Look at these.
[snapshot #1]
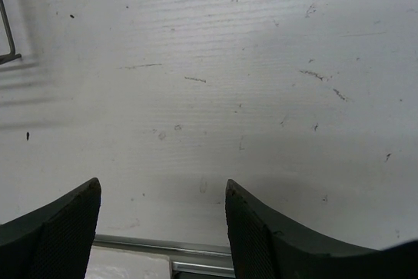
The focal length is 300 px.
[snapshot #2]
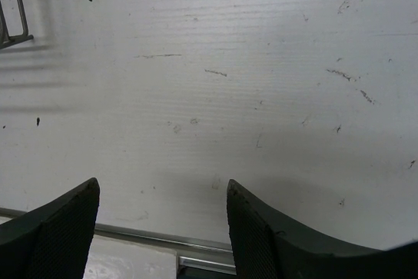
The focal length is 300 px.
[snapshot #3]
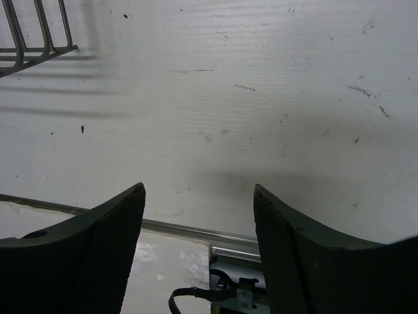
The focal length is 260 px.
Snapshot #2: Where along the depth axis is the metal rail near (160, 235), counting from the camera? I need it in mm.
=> About 277 millimeters
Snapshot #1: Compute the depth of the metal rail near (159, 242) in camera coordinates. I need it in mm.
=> About 279 millimeters
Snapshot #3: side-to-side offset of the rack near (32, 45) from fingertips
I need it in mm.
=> 159 millimeters left
